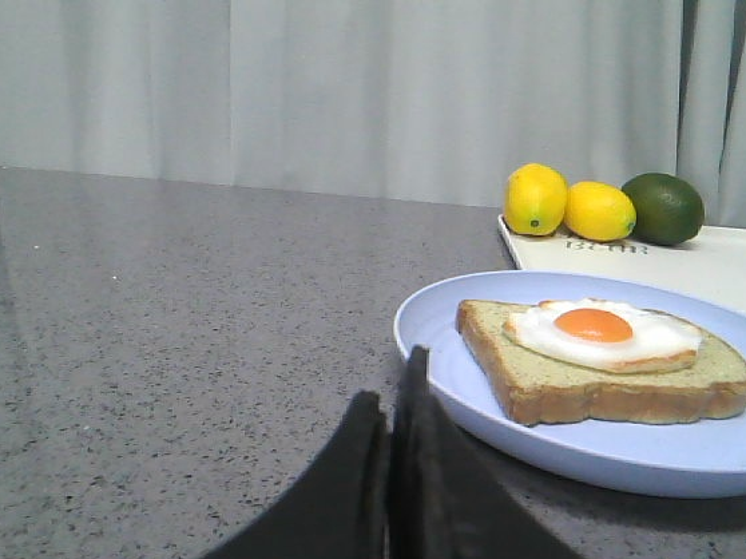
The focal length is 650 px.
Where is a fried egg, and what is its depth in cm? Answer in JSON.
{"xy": [592, 333], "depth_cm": 33.9}
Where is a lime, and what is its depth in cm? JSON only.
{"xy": [670, 206], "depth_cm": 63.0}
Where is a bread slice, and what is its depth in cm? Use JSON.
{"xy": [539, 388], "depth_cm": 30.3}
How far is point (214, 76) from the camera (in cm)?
73.3
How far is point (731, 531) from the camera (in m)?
0.257
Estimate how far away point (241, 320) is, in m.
0.413
